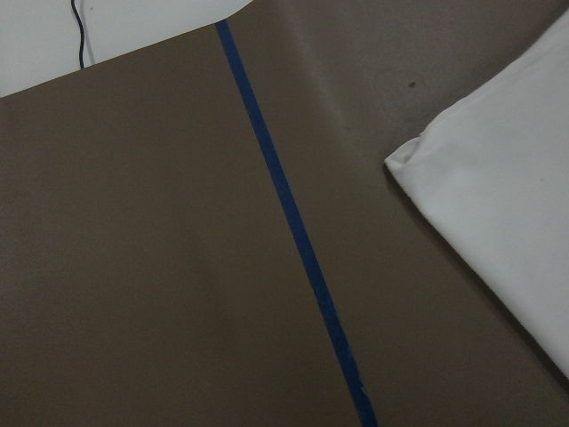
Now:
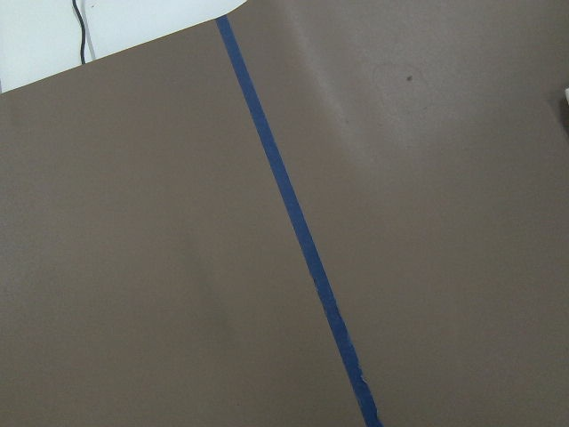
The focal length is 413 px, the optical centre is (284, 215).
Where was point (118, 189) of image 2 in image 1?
[116, 197]
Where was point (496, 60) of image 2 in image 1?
[499, 67]
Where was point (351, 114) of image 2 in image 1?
[352, 121]
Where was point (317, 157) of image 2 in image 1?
[318, 165]
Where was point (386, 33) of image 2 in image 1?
[388, 38]
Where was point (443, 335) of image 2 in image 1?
[444, 347]
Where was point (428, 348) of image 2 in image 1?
[430, 360]
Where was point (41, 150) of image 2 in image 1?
[38, 157]
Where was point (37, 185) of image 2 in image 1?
[34, 192]
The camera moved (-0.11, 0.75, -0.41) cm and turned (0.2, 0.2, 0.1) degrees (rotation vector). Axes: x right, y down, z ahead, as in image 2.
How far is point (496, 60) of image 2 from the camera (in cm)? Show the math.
Match in image 1: (499, 67)
Lens distortion: small
Without the rotation = (499, 67) rotated by (-0.2, -0.2, -0.1) degrees = (497, 69)
Shift in y = 69 − 60 = 9 px, too small to triangulate
Estimated depth ≈ 32.6 cm
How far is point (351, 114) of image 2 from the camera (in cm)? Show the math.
Match in image 1: (352, 121)
Lens distortion: small
Without the rotation = (352, 121) rotated by (-0.2, -0.2, -0.1) degrees = (350, 122)
Shift in y = 122 − 114 = 8 px, too small to triangulate
Estimated depth ≈ 32.4 cm
